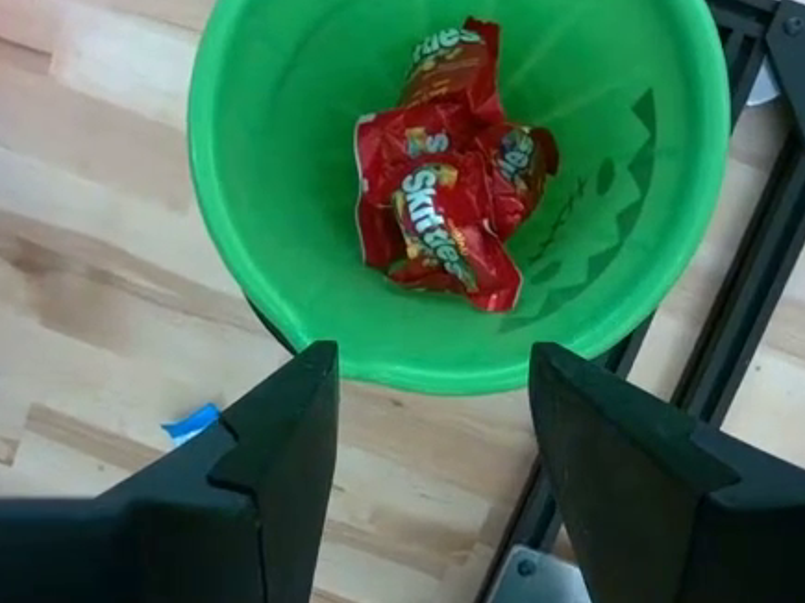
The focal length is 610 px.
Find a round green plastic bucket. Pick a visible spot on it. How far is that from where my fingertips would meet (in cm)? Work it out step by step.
Where the fingertips would meet: pixel (451, 375), depth: about 10.9 cm
Round green plastic bucket: pixel (611, 63), depth: about 22.5 cm
Forward = object depth - fingertip depth = 22.5 - 10.9 = 11.6 cm
Right of the fingertips: about 7.1 cm
Down from the fingertips: about -9.7 cm
Straight-line distance = sqrt(forward^2 + right^2 + down^2) = sqrt(11.6^2 + 7.1^2 + (-9.7)^2) = 16.7 cm
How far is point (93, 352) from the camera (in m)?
0.341
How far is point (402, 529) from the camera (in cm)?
34.2
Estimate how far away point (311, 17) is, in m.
0.222
